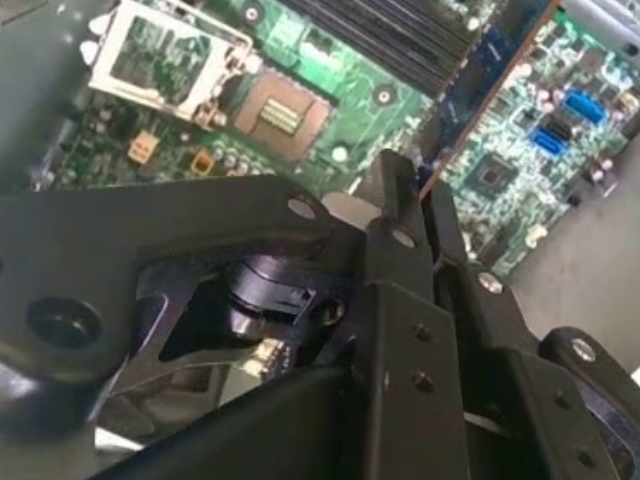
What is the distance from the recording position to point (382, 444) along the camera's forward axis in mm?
70

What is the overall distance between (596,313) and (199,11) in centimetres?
23.2

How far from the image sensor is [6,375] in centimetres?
6.7

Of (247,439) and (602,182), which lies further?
(602,182)

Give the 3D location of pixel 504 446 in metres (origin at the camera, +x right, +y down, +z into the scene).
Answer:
(0.024, 0.026, 0.086)

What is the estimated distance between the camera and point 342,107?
1.129 feet

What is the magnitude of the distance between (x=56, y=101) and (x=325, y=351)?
274mm

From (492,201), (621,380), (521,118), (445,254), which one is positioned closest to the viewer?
(621,380)

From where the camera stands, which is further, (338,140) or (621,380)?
(338,140)

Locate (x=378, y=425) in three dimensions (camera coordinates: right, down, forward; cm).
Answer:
(0.6, 1.9, 7.2)

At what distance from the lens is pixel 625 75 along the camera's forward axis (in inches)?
12.47

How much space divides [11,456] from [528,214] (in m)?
0.33

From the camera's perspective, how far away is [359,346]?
0.09 meters

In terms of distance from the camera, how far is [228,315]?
0.357 feet

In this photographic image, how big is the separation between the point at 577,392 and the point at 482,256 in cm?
29.2

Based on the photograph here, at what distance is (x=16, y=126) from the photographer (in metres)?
0.29

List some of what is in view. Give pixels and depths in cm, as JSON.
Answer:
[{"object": "ram", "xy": [497, 63], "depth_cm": 14.1}]

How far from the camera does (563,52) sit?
0.32m
